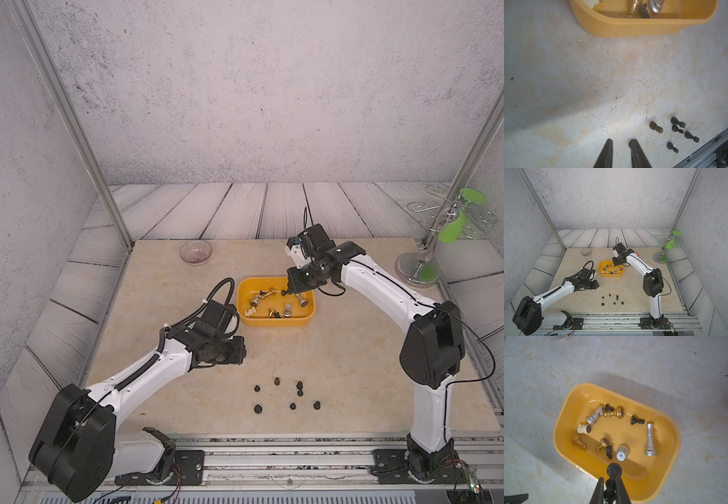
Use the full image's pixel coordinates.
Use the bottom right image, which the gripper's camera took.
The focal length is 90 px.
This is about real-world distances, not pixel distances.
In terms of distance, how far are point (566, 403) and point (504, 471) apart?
35.9 cm

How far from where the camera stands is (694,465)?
21.5 centimetres

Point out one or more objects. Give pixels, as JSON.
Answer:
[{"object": "storage box", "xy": [672, 443]}]

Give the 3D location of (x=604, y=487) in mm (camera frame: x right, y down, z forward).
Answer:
(-19, 106, 153)

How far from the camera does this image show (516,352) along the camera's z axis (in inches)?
13.46

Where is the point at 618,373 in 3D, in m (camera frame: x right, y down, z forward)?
(0.005, -0.120, 0.266)

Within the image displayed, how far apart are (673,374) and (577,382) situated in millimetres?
261

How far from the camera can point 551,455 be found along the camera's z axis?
10.96 inches

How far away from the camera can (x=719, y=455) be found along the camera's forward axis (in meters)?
0.210

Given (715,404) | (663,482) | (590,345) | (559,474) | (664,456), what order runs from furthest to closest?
1. (590,345)
2. (559,474)
3. (715,404)
4. (664,456)
5. (663,482)

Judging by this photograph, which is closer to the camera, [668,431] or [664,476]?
[664,476]

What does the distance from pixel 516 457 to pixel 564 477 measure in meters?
0.200

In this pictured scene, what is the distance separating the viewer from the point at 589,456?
23.6cm

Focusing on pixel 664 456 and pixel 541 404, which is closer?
pixel 664 456

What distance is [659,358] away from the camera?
251 millimetres

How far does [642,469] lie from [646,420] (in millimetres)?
111

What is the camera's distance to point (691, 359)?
9.36 inches

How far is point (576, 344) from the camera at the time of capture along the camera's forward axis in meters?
0.298
